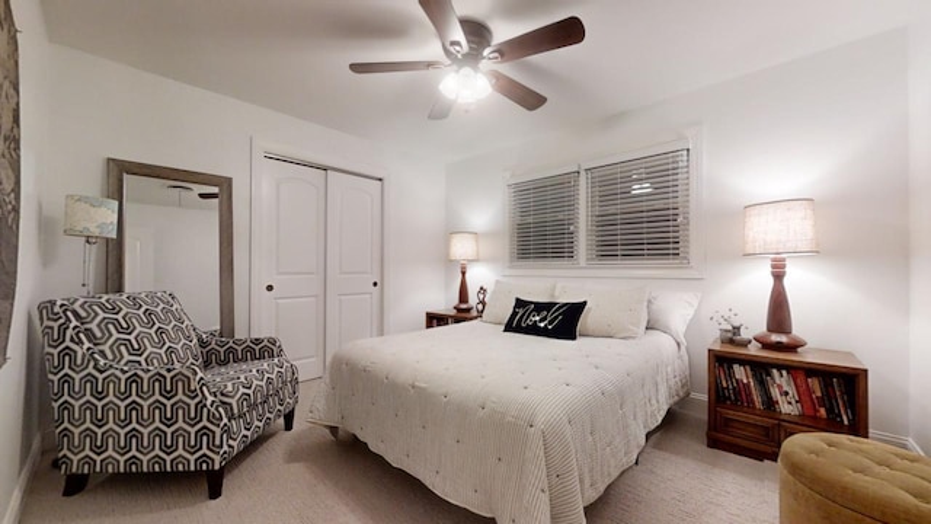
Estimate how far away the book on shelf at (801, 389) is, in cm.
205.5
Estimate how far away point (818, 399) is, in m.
2.021
